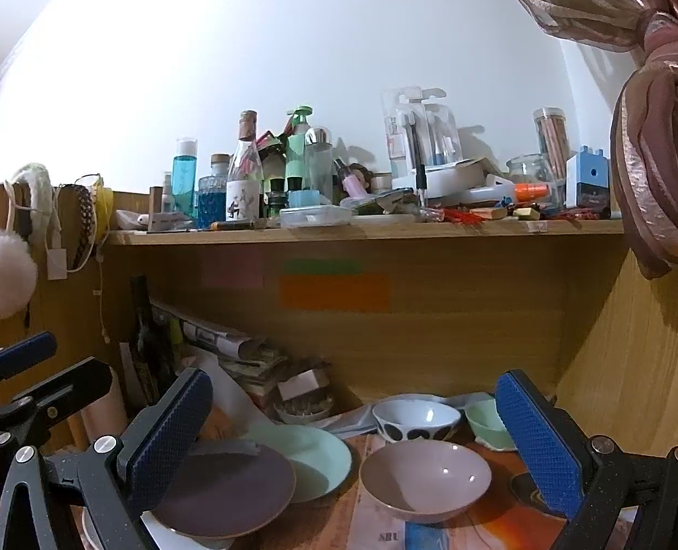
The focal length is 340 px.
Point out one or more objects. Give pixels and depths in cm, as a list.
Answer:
- mauve bowl (424, 480): 37.9 cm
- purple plate (227, 496): 32.9 cm

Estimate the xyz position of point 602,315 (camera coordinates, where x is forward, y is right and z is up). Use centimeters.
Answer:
(34.5, 35.0, -5.3)

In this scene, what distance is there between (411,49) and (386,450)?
2.182 feet

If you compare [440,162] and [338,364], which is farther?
[338,364]

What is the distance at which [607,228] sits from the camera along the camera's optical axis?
0.276m

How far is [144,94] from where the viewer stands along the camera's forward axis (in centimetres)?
67.0

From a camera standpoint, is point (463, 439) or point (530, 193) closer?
point (530, 193)

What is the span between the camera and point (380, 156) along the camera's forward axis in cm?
55.4

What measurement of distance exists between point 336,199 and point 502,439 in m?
0.427

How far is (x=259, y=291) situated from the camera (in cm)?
62.8

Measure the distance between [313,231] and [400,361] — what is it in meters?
0.320

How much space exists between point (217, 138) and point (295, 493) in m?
0.653

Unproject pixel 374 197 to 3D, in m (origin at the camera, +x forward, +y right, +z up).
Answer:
(0.380, 0.040, 0.089)

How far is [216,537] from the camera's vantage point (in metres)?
0.243

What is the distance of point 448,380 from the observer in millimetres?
556

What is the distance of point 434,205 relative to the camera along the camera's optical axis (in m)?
0.350

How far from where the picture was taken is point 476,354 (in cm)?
53.8

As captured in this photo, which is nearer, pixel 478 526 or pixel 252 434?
pixel 478 526
